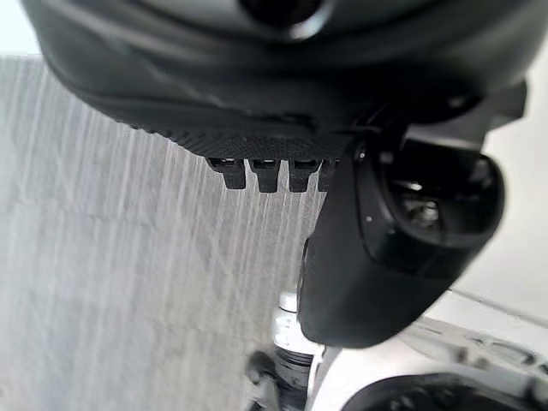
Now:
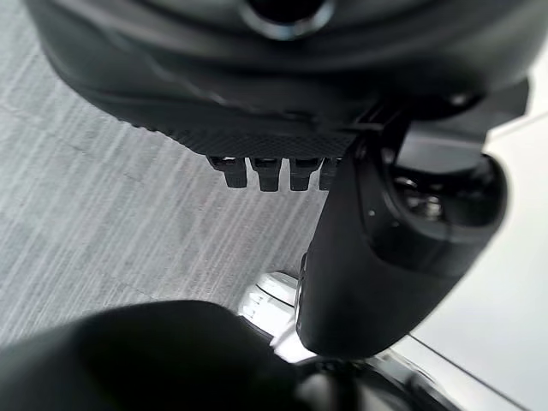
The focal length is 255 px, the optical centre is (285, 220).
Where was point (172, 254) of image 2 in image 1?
[203, 284]
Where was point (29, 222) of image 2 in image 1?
[77, 294]
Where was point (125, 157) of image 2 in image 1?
[134, 209]
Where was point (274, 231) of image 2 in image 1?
[291, 229]
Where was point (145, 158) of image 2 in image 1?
[151, 203]
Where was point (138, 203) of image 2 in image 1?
[158, 246]
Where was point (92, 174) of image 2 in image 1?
[112, 234]
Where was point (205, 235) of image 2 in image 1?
[227, 256]
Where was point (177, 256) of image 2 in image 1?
[209, 284]
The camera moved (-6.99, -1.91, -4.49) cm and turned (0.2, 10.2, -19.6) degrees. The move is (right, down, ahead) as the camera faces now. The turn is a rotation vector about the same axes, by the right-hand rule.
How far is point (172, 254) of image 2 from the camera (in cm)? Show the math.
Match in image 1: (203, 284)
Lens distortion: small
With the camera's turn undone = (203, 284) rotated by (-0.2, -10.2, 19.6) degrees = (131, 248)
Disparity in x = 131 − 172 = -41 px
Pixels from centre = 131 − 285 = -154 px
Depth = (focal length × move right − pixels from centre × move ahead) / disparity = (255 × (-6.99) − (-154) × (-4.49)) / (-41) = (-1782.45 − 691.46) / (-41) = -2473.91 / (-41) = 60.3 cm
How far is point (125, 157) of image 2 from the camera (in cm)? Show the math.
Match in image 1: (134, 209)
Lens distortion: small
With the camera's turn undone = (134, 209) rotated by (-0.2, -10.2, 19.6) degrees = (80, 143)
Disparity in x = 80 − 125 = -45 px
Pixels from centre = 80 − 285 = -205 px
Depth = (focal length × move right − pixels from centre × move ahead) / disparity = (255 × (-6.99) − (-205) × (-4.49)) / (-45) = (-1782.45 − 920.45) / (-45) = -2702.9 / (-45) = 60.1 cm
